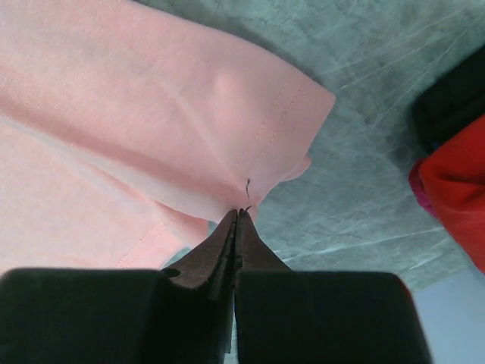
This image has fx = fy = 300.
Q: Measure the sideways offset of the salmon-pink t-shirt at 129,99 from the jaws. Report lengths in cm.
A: About 4.2 centimetres to the left.
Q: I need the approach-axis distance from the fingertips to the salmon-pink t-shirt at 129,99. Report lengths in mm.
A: 18 millimetres or so.
